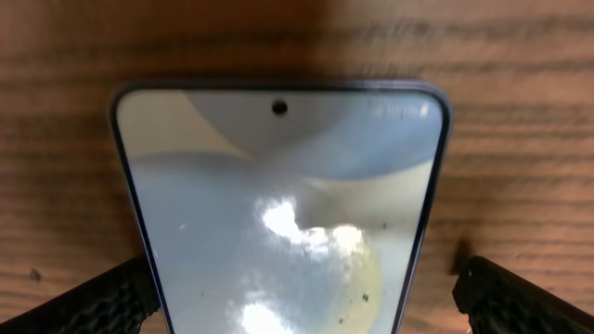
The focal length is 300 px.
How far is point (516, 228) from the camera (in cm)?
9.1
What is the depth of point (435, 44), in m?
0.07
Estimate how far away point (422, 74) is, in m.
0.07
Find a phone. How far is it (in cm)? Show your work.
Position in the image: (281, 171)
Opposite edges: (135, 207), (429, 207)
Span in the image = 429 - 135 = 294 px
Real span: about 7.8 cm
Distance = focal length * real span / span in the image = 300 * 7.8 / 294 = 8.0 cm
